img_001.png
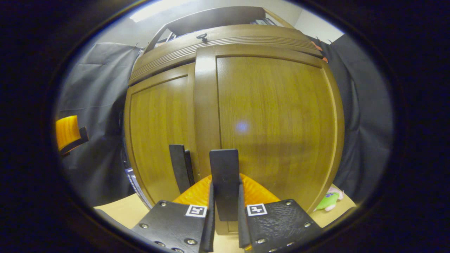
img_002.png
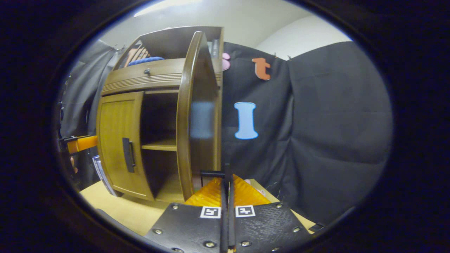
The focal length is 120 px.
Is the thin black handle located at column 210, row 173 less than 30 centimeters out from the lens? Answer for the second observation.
Yep.

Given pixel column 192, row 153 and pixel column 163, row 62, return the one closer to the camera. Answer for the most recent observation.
Pixel column 192, row 153.

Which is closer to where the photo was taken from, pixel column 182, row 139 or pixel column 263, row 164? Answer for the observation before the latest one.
Pixel column 263, row 164.

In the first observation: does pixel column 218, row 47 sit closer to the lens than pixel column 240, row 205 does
Nope.

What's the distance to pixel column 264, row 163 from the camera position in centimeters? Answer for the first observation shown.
Approx. 16.1 centimeters.

